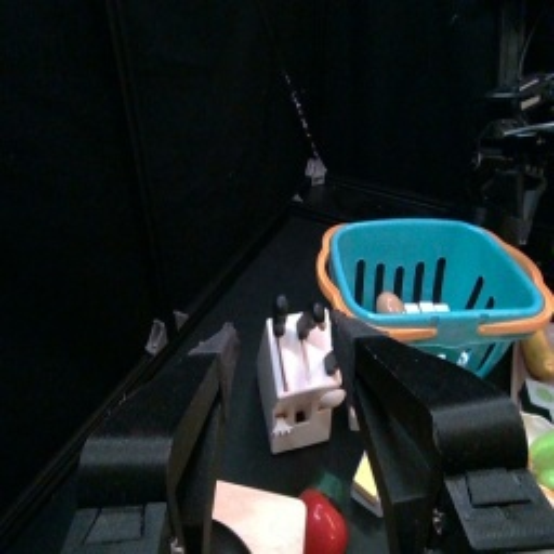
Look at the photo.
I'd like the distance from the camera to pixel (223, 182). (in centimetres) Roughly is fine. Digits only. 66
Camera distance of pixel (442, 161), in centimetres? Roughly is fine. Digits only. 84
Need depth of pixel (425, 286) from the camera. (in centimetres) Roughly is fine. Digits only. 53
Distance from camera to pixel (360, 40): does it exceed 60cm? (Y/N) Y
